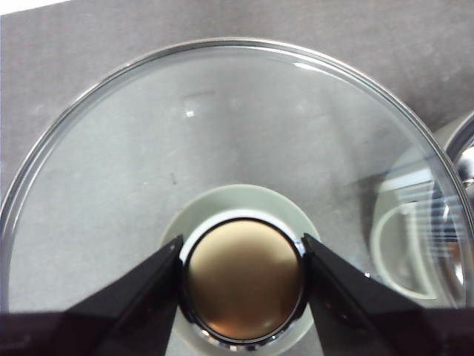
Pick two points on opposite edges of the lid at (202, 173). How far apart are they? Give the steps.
True size ≈ 21.2 cm
Opposite edges: (17, 176), (453, 171)
Apparent size = √((453 - 17)² + (176 - 171)²) = 436 px
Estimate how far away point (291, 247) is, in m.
0.109
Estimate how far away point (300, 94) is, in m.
0.429
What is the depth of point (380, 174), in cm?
40.6
